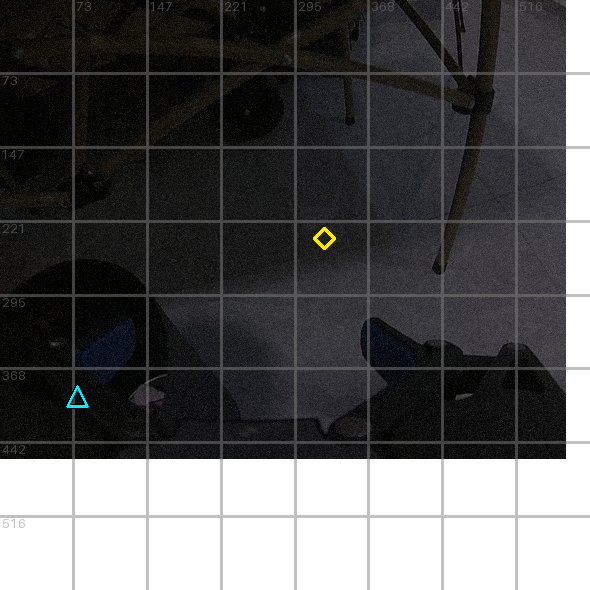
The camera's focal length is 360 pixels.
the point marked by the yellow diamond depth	0.621 metres
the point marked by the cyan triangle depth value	0.058 metres
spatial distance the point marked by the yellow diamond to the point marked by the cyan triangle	0.574 metres
